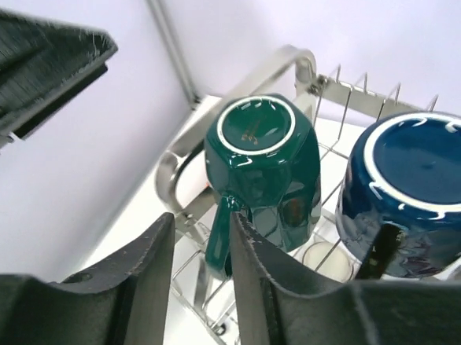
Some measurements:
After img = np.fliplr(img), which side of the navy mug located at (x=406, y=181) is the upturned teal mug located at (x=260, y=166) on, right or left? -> right
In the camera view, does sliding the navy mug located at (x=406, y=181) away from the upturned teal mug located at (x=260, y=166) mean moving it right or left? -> right
